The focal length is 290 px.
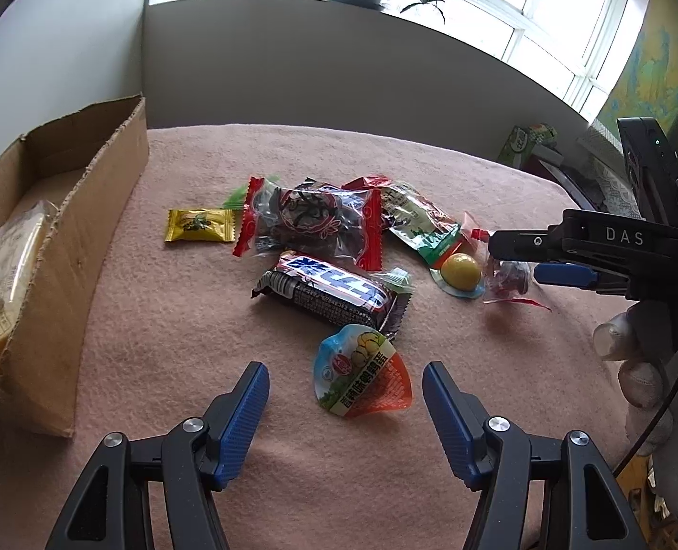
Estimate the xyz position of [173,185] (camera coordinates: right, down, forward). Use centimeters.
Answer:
(-13.1, -7.3, 20.1)

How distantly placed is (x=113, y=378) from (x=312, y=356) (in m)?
0.101

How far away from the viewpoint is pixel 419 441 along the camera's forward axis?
0.386ft

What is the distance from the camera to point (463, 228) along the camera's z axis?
0.226m

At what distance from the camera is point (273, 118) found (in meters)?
0.660

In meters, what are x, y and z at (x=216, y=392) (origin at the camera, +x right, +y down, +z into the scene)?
(-0.054, 0.051, 0.114)

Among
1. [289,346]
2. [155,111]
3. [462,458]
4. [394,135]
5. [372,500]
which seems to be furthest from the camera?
[394,135]

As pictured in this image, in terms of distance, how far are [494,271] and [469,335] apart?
2.12 inches

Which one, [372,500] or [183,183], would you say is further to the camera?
[183,183]

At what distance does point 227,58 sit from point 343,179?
559 millimetres

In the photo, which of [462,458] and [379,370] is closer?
[462,458]

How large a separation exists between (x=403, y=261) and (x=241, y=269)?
4.15 inches

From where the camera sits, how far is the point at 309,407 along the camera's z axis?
0.120m

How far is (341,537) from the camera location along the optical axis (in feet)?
0.273

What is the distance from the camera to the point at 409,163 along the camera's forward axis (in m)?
0.297

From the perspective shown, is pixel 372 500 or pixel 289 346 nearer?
pixel 372 500

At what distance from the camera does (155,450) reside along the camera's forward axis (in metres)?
0.063

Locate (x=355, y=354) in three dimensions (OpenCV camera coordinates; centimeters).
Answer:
(0.7, 3.3, 12.0)

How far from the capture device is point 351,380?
0.390ft

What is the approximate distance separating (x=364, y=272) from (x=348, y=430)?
0.086 m

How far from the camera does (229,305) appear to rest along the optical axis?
0.477 feet

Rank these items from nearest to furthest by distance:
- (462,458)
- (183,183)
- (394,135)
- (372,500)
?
(462,458)
(372,500)
(183,183)
(394,135)

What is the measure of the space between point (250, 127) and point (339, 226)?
0.204 meters
